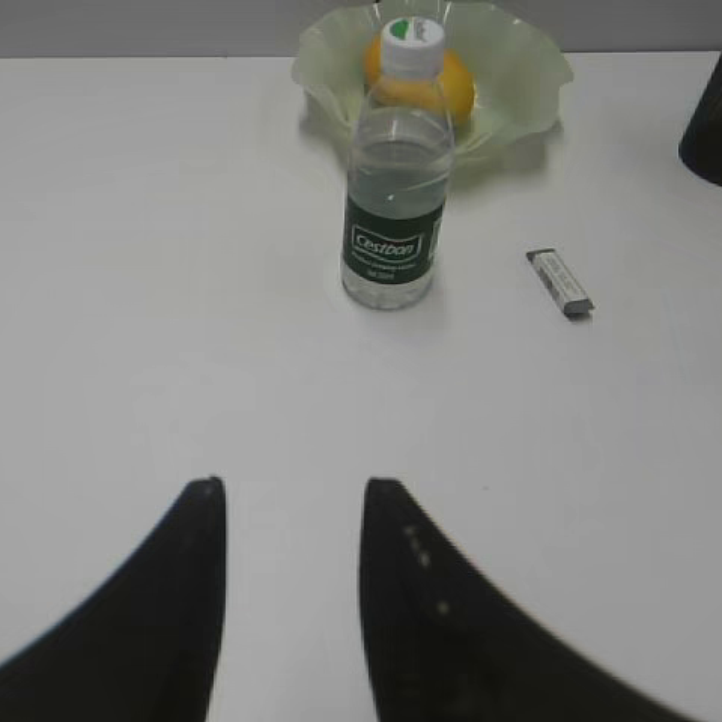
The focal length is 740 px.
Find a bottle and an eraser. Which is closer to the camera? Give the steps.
Bottle: at (397, 181), depth ≈ 40.2 cm
Eraser: at (560, 280), depth ≈ 47.9 cm
Comparison: 40.2 < 47.9
Answer: bottle
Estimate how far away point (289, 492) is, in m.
0.388
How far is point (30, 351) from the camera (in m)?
0.454
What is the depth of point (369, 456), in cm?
40.3
